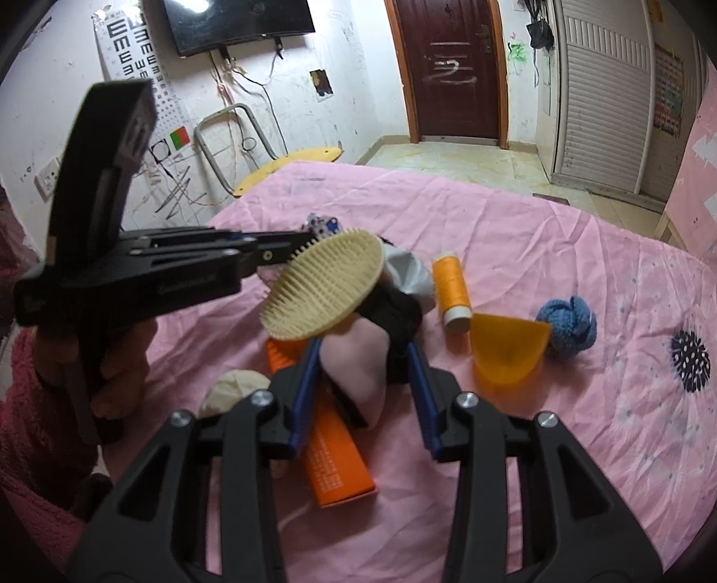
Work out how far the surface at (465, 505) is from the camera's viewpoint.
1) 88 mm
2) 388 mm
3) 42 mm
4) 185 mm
3)
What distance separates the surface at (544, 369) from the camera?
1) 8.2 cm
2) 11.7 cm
2)
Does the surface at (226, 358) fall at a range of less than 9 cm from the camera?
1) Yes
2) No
2)
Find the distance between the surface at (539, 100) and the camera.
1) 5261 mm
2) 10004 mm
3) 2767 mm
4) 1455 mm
4)
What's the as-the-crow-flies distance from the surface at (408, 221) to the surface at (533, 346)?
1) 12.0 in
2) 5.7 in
2)
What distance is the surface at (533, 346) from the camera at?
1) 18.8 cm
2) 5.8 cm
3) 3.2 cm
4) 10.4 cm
4)
